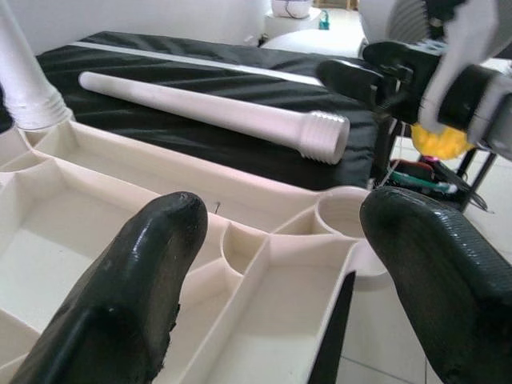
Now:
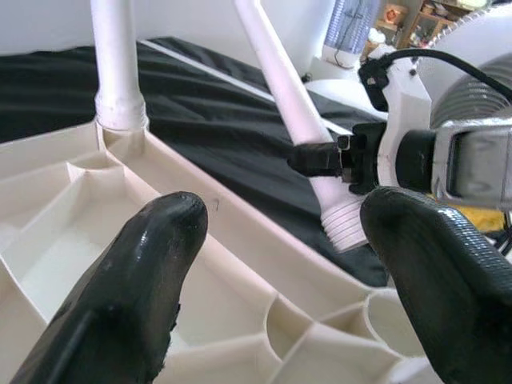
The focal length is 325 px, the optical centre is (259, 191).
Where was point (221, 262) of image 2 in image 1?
hidden
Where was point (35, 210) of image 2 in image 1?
out of view
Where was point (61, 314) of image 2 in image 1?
on the gripper
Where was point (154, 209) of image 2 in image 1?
on the gripper
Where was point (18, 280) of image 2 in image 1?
out of view
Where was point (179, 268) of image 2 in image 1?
on the gripper
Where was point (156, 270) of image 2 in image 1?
on the gripper
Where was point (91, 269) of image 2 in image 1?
on the gripper
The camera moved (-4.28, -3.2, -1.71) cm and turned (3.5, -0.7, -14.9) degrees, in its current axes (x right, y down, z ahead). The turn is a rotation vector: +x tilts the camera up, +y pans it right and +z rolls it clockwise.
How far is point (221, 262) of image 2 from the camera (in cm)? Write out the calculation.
Match in image 1: hidden, so can't triangulate
Depth by eye ≈ 26.4 cm
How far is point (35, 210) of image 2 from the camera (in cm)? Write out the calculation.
Match in image 1: out of view, so can't triangulate
Depth by eye ≈ 28.1 cm
